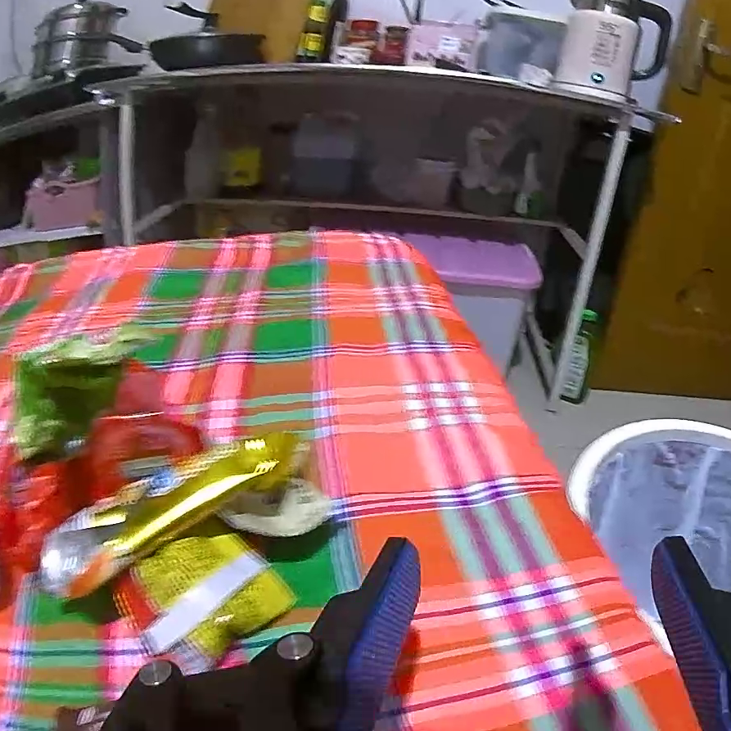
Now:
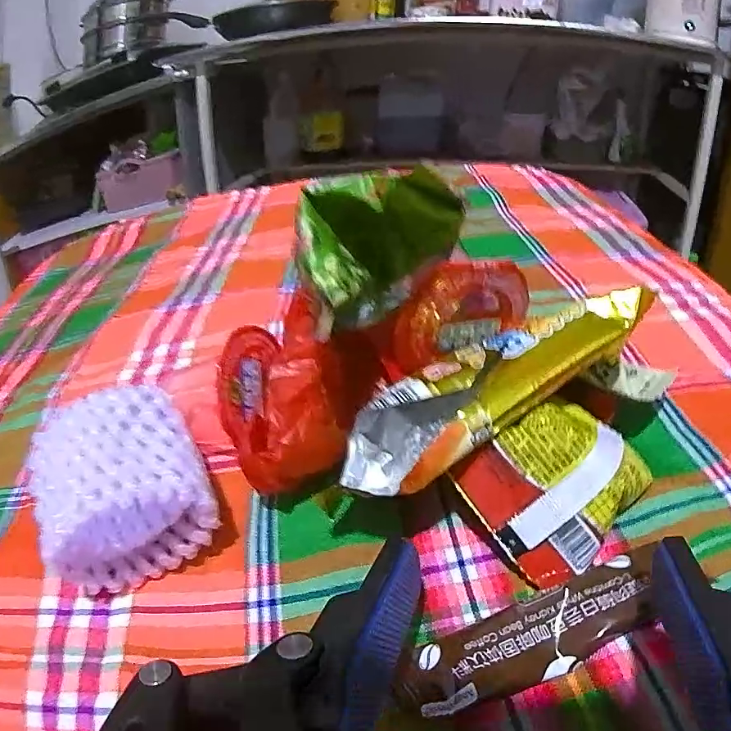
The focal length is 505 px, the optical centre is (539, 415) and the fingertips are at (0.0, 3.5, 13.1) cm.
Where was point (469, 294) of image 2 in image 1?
[133, 439]
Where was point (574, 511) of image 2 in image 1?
[181, 633]
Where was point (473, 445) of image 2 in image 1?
[117, 569]
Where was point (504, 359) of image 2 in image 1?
[151, 497]
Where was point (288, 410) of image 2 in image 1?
[30, 516]
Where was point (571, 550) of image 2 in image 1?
[185, 662]
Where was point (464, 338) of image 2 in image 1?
[146, 470]
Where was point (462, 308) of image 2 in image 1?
[133, 449]
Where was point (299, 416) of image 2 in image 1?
[38, 522]
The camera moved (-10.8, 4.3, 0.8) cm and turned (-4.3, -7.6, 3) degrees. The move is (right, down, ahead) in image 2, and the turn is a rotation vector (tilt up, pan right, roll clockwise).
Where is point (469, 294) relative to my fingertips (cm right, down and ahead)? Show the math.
Same point in image 1: (133, 439)
Lens distortion: too large to triangulate
Depth by eye ≈ 15.2 cm
Right of the camera ≈ -2.2 cm
Down from the camera ≈ -3.8 cm
Offset = (right, down, depth) − fingertips = (-2.2, -3.8, 15.2) − (0.0, 3.5, 13.1) = (-2.2, -7.3, 2.1) cm
Is that point where the fingertips would close? no
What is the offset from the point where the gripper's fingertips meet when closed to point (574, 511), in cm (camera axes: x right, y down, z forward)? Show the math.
Same point in image 1: (181, 633)
Lens distortion: too large to triangulate
Depth by eye ≈ 13.8 cm
Right of the camera = (x − centre x) × depth / focal length = (574 − 539) × 13.8 / 505 = 1.0 cm
Down from the camera = (y − centre y) × depth / focal length = (511 − 415) × 13.8 / 505 = 2.6 cm
Offset = (right, down, depth) − fingertips = (1.0, 2.6, 13.8) − (0.0, 3.5, 13.1) = (1.0, -0.9, 0.7) cm
Is that point where the fingertips would close? maybe
